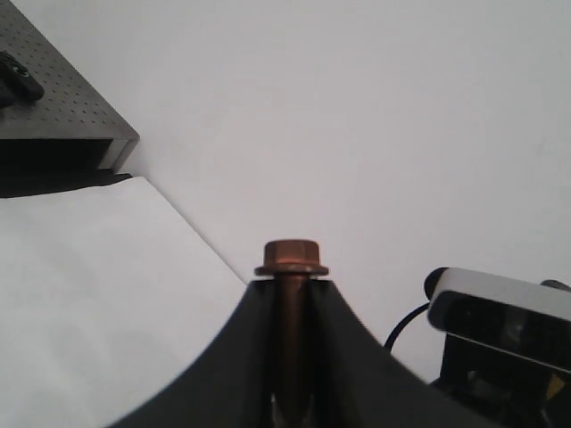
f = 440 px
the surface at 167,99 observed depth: 73.1 cm
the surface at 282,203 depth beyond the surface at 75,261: 14.3 cm
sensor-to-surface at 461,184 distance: 57.6 cm
